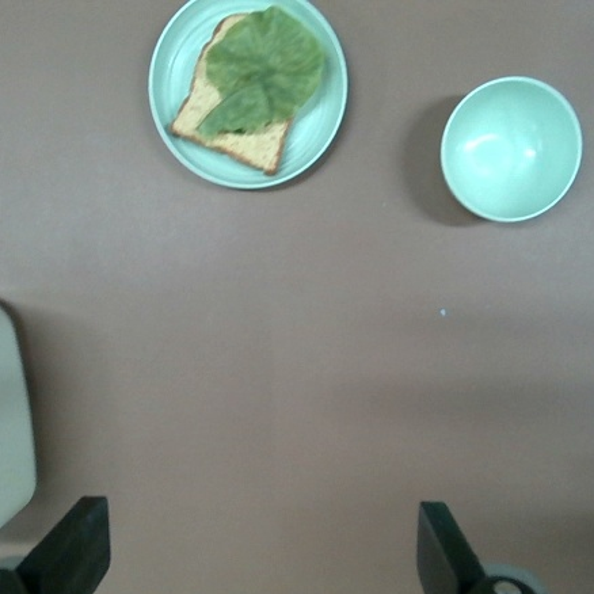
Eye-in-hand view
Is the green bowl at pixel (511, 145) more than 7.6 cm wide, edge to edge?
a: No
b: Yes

b

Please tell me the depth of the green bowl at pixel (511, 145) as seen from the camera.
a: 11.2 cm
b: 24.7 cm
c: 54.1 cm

c

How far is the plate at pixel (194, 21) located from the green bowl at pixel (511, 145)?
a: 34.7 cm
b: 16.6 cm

a

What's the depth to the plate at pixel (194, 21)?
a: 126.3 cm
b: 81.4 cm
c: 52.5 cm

c

